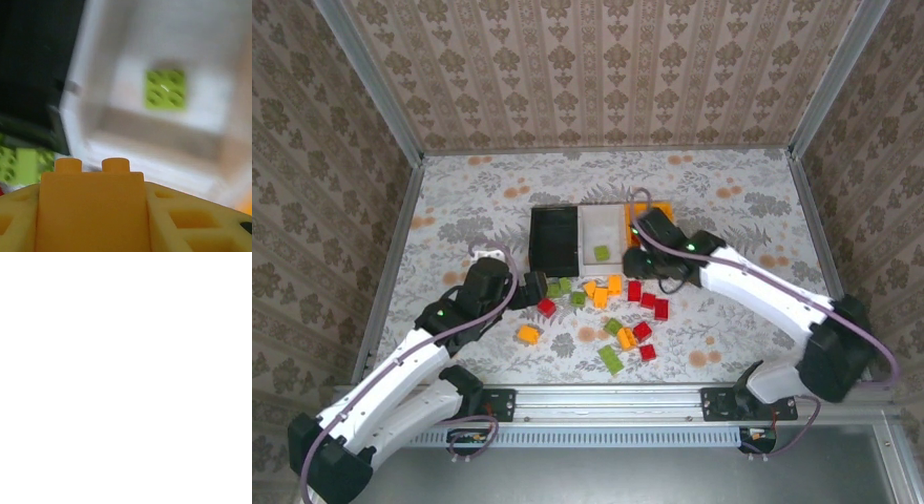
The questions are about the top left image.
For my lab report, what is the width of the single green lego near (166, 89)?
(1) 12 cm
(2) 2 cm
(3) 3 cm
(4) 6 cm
3
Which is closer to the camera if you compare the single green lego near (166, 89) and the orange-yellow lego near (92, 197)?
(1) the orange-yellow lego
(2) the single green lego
1
